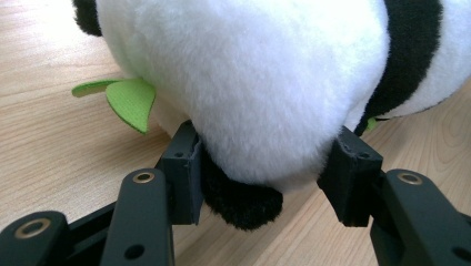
* **the green felt leaf located at (131,92) span across:** 0.016 m
* **the green felt leaf located at (131,92) distance from viewpoint:** 0.090 m
* **the panda located at (279,70) depth (from camera):** 0.073 m
